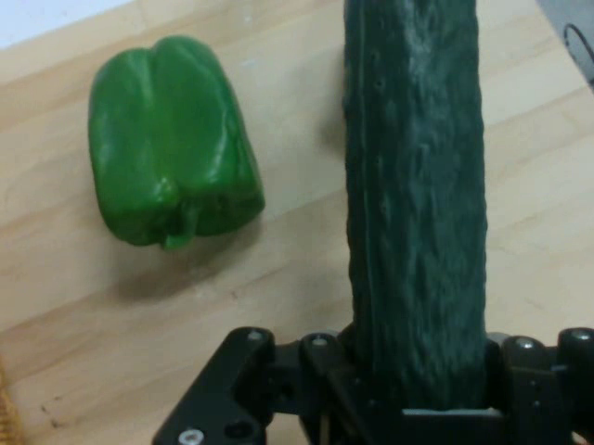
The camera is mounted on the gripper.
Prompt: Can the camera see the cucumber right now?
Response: yes

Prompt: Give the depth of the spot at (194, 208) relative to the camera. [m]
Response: 0.227

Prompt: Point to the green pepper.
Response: (171, 153)

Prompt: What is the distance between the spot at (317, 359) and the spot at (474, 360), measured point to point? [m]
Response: 0.035

